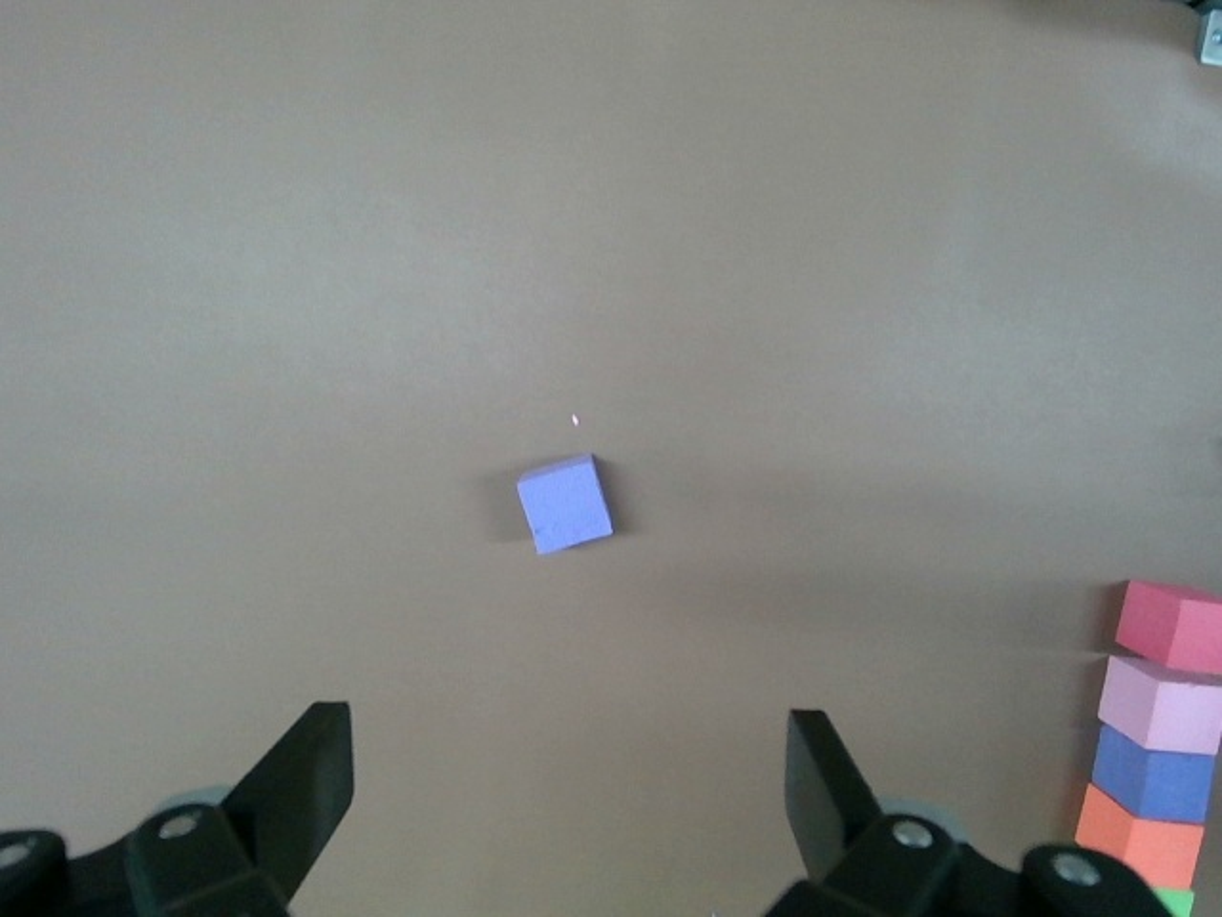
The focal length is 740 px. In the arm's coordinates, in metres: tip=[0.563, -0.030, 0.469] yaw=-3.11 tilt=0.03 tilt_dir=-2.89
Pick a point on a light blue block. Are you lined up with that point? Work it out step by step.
Light blue block: pixel (562, 495)
Spot straight below the gripper: (589, 503)
Gap right in the image ≈ -0.021 m
Gap up in the image ≈ 0.007 m
Image right, in the arm's axes = (cos(yaw), sin(yaw)) = (cos(-3.11), sin(-3.11)) = (-1.000, -0.032)
Image up, in the arm's axes = (-sin(yaw), cos(yaw)) = (0.032, -1.000)
Move = gap right * image right + gap up * image up = -0.021 * (-1.000, -0.032) + 0.007 * (0.032, -1.000) = (0.021, -0.006) m
New position = tip + move = (0.563, -0.030) + (0.021, -0.006) = (0.584, -0.036) m
Length of the move = sqrt(0.021^2 + (-0.006)^2) = 0.022 m
Lined up (within 0.02 m)? 0.022 >= 0.02, so no
